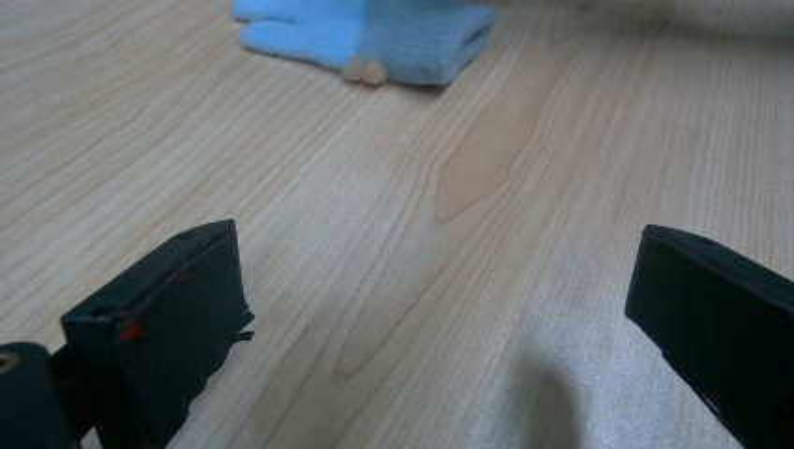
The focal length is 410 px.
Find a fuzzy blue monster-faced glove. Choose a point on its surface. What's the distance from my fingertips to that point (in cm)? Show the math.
Where the fingertips would meet: pixel (431, 251), depth ≈ 11.4 cm
Fuzzy blue monster-faced glove: pixel (401, 42), depth ≈ 17.1 cm
Forward = object depth − fingertip depth = 17.1 − 11.4 = 5.7 cm
Right of the fingertips ≈ -0.8 cm
Down from the fingertips ≈ -8.5 cm
Total distance = √(forward² + right² + down²) = √(5.7² + (-0.8)² + (-8.5)²) = 10.3 cm
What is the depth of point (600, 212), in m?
0.14
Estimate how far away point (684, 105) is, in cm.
17.9
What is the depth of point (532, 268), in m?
0.13
